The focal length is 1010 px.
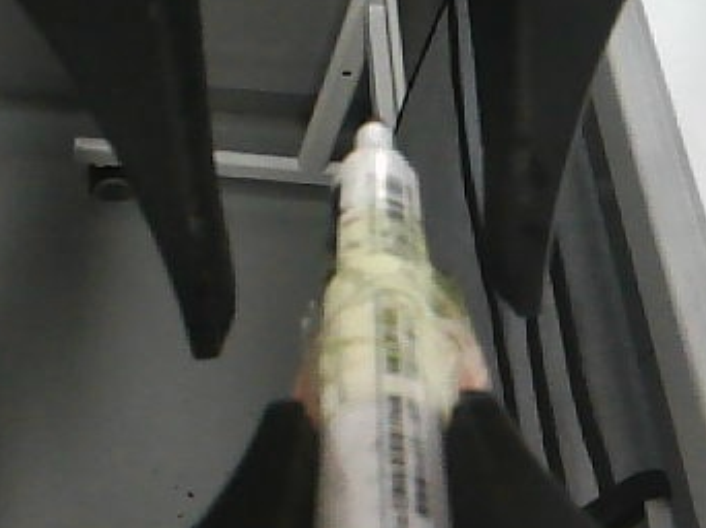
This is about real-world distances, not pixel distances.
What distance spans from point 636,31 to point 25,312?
36.31 inches

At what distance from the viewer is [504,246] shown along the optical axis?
166 millimetres

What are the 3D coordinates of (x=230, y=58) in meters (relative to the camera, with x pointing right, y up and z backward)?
(-0.145, 0.243, -1.187)

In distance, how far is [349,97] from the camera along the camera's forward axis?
44.41 inches

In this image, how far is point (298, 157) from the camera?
125.2cm

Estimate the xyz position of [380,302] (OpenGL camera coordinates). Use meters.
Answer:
(0.003, -0.005, -0.125)

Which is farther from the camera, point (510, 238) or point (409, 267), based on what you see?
point (510, 238)

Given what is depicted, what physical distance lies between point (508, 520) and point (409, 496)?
1.6cm

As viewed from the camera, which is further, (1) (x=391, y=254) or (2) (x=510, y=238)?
(2) (x=510, y=238)

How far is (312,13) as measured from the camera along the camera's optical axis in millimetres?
1108

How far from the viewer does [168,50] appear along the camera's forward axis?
14.1cm

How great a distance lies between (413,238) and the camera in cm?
14.2

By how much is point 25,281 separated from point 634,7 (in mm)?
934

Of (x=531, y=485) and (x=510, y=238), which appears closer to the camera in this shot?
(x=531, y=485)

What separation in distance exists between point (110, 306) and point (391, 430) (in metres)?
1.128

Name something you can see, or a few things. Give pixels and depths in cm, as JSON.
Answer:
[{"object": "white marker", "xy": [387, 324], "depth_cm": 12.2}]

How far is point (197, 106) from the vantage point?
14.8 centimetres

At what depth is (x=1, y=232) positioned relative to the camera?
3.985 ft
